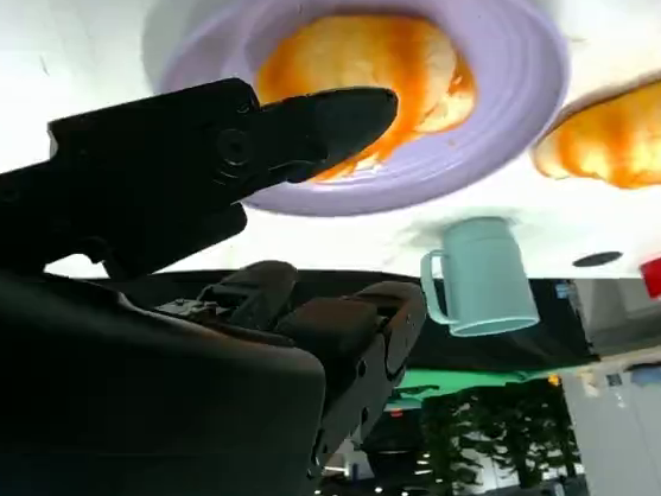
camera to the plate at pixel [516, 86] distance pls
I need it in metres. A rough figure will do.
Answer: 0.23 m
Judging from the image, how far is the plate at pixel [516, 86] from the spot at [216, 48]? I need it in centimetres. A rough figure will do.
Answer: 14 cm
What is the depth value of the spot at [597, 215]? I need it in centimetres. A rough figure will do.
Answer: 44 cm
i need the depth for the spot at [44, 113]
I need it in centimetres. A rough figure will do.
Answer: 23 cm
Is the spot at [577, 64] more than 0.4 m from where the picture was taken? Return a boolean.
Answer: false
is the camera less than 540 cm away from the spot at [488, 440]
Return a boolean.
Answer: true
